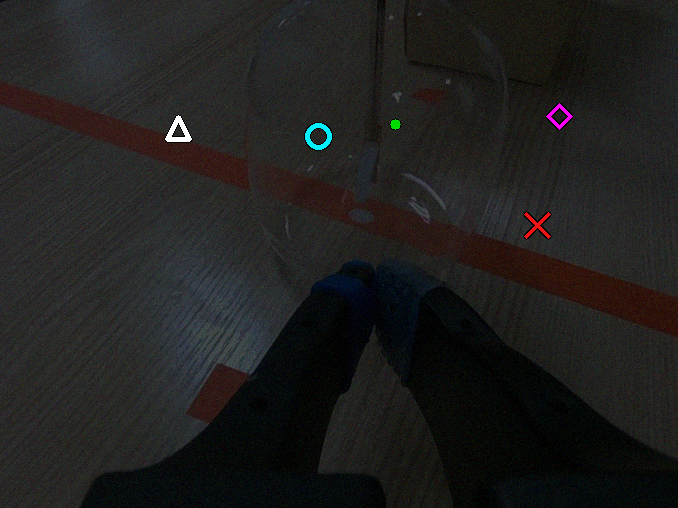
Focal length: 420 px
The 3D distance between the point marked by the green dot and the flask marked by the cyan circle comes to 0.046 metres.
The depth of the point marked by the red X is 0.192 metres.
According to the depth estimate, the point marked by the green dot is 0.241 metres from the camera.
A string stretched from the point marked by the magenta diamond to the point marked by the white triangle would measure 0.225 metres.
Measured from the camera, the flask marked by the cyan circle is 0.231 metres away.
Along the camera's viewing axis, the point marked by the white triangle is 0.238 metres out.
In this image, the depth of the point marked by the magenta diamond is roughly 0.249 metres.
